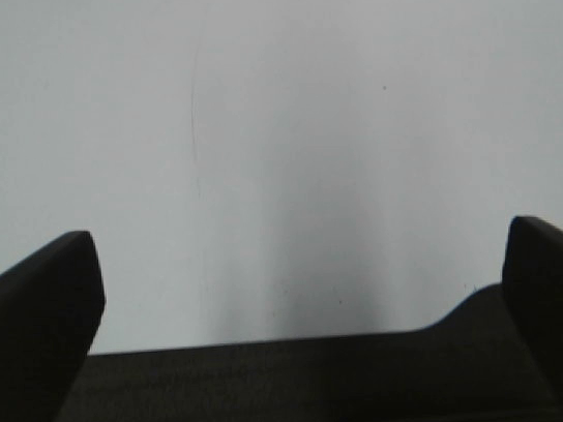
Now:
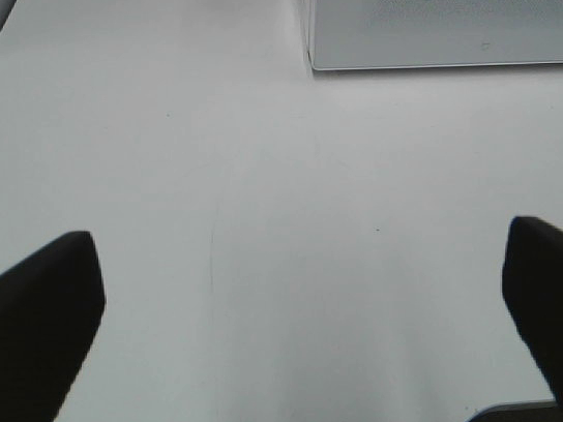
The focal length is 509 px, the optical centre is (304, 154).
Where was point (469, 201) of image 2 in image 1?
[496, 39]
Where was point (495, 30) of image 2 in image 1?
out of view
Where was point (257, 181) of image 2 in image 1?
[240, 10]
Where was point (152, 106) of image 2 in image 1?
out of view
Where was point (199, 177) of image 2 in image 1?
[167, 2]
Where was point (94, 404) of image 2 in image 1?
hidden
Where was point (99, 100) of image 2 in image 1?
out of view
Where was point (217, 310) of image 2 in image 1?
[200, 169]
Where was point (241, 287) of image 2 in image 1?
[226, 143]
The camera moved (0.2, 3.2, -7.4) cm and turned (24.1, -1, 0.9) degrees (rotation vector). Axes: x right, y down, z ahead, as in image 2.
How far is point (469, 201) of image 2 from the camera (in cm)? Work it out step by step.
In image 1: (496, 39)
Lens distortion: small
Corrected for the turn = (496, 39) rotated by (-24.1, 1, -0.9) degrees = (505, 253)
Parallax in y = 253 - 201 = 52 px
Pixels from centre = 253 - 154 = 99 px
Depth = (focal length × move down - pixels from centre × move ahead) / parallax = (509 × 3.2 - 99 × (-7.4)) / 52 = (1628.8 - (-732.6)) / 52 = 2361.4 / 52 = 45.4 cm
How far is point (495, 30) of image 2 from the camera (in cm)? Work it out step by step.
In image 1: out of view, so can't triangulate
Depth by eye ≈ 51.8 cm
